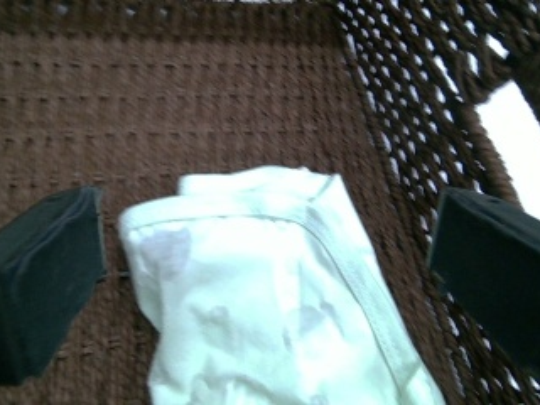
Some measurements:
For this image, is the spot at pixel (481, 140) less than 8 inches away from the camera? yes
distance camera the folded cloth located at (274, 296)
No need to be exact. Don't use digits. six inches
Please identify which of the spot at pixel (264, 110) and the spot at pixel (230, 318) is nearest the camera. the spot at pixel (230, 318)
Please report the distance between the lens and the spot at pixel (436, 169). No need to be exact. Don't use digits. seven inches
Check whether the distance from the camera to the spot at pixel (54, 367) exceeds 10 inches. no
